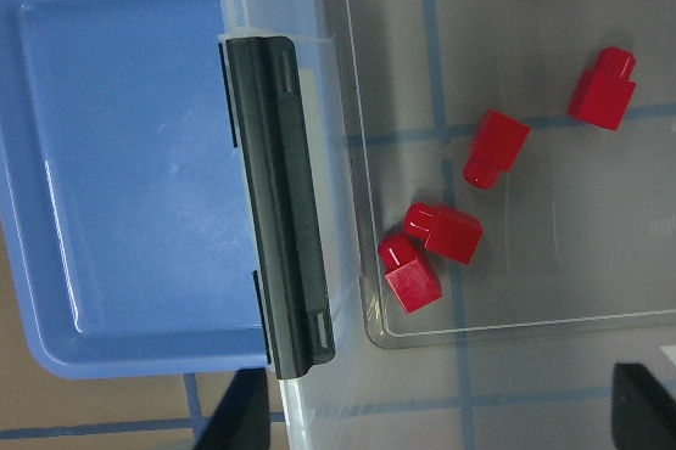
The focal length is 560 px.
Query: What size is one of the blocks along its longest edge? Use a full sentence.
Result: At full length, the blocks measure close to 58 mm.
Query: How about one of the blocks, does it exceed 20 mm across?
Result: Yes
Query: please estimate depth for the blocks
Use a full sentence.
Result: The estimated depth of the blocks from the camera is 412 mm.
